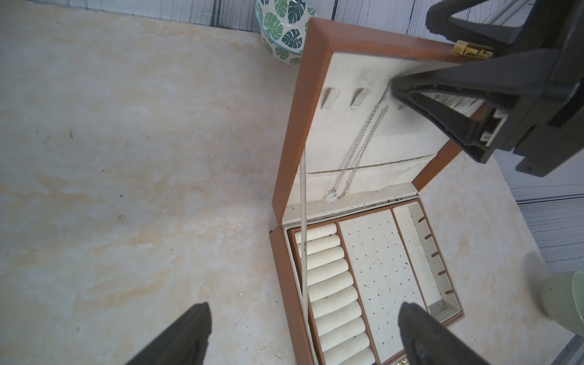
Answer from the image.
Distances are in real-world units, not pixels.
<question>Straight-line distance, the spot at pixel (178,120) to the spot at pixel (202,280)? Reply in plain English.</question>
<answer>The distance separating the spot at pixel (178,120) and the spot at pixel (202,280) is roughly 198 mm.</answer>
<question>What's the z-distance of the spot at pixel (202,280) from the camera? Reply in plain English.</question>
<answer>The spot at pixel (202,280) sits 234 mm from the camera.</answer>
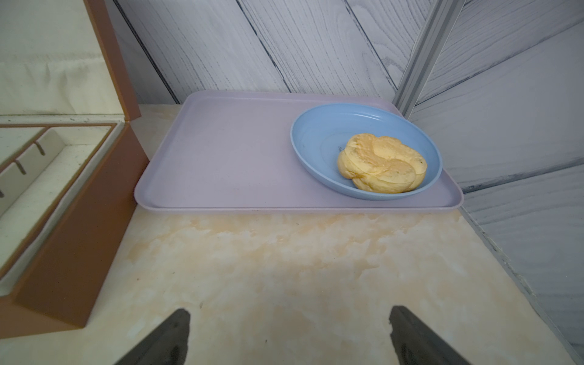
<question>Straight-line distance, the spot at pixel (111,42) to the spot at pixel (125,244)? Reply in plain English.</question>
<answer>The distance separating the spot at pixel (111,42) and the spot at pixel (125,244) is roughly 169 mm.</answer>
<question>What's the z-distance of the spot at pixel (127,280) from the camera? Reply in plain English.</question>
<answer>The spot at pixel (127,280) sits 167 mm from the camera.</answer>
